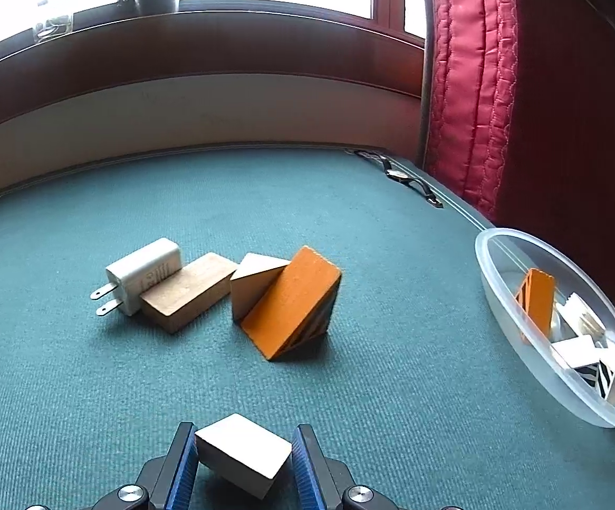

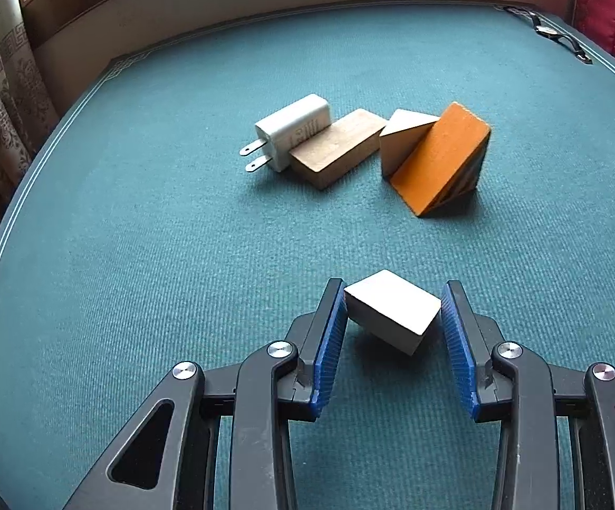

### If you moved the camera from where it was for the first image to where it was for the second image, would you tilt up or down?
down

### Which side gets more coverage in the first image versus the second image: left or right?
right

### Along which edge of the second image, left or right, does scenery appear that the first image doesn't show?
left

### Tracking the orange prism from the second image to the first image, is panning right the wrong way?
yes

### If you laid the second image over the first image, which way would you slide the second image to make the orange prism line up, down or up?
down

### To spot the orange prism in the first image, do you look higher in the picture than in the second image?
no

